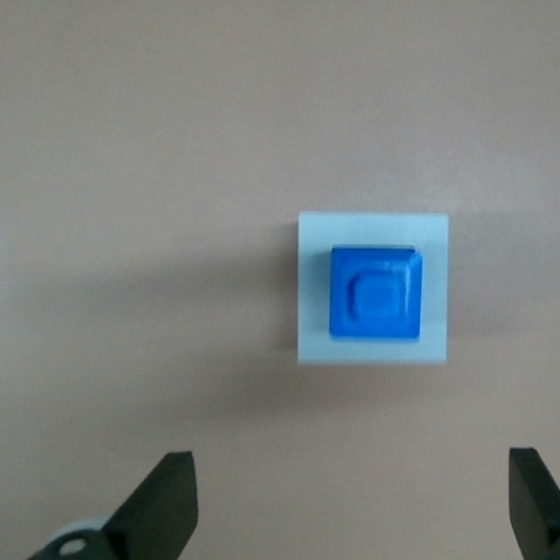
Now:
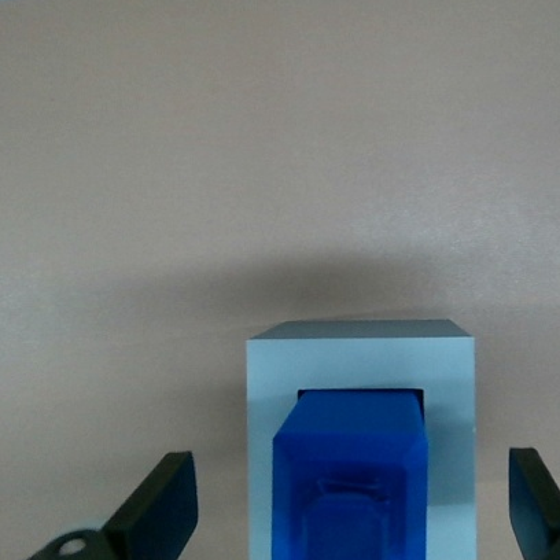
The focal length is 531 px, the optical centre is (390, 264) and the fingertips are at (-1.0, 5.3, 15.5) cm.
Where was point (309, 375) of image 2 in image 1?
[340, 235]
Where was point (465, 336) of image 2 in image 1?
[443, 215]
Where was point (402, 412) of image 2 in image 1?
[405, 249]
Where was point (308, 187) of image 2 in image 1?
[327, 121]
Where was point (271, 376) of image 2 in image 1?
[315, 236]
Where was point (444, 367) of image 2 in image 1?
[428, 234]
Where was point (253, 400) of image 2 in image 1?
[302, 253]
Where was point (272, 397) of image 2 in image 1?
[315, 250]
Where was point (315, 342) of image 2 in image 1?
[344, 214]
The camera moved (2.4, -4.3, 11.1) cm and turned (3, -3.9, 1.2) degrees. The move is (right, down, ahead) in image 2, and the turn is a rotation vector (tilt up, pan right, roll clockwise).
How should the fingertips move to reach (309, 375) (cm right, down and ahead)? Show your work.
Same point in image 1: (340, 235)
Lens distortion: small
Corrected for the turn = (340, 235) rotated by (-3, 3.9, -1.2) degrees = (376, 264)
Parallax in y = 264 - 375 = -111 px
Pixels from centre = 264 - 264 = 0 px
Depth = (focal length * move down - pixels from centre * move ahead) / parallax = (531 * (-4.3) - 0 * 11.1) / (-111) = (-2283.3 - 0) / (-111) = -2283.3 / (-111) = 20.6 cm
Right of the camera = (x - centre x) * depth / focal length = (309 - 390) * 20.6 / 531 = -3.1 cm
Down from the camera = (y - centre y) * depth / focal length = (375 - 264) * 20.6 / 531 = 4.3 cm
From the fingertips = (right, down, depth) - fingertips = (-3.1, 4.3, 20.6) - (-1.0, 5.3, 15.5) = (-2.1, -1.0, 5.1) cm
Between the fingers? no
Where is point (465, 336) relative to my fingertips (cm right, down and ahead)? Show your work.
Same point in image 1: (443, 215)
Lens distortion: small
Corrected for the turn = (443, 215) rotated by (-3, 3.9, -1.2) degrees = (479, 241)
Parallax in y = 241 - 336 = -95 px
Pixels from centre = 241 - 264 = -23 px
Depth = (focal length * move down - pixels from centre * move ahead) / parallax = (531 * (-4.3) - (-23) * 11.1) / (-95) = (-2283.3 - (-255.3)) / (-95) = -2028 / (-95) = 21.3 cm
Right of the camera = (x - centre x) * depth / focal length = (465 - 390) * 21.3 / 531 = 3.0 cm
Down from the camera = (y - centre y) * depth / focal length = (336 - 264) * 21.3 / 531 = 2.9 cm
From the fingertips = (right, down, depth) - fingertips = (3.0, 2.9, 21.3) - (-1.0, 5.3, 15.5) = (4.0, -2.4, 5.8) cm
Between the fingers? no
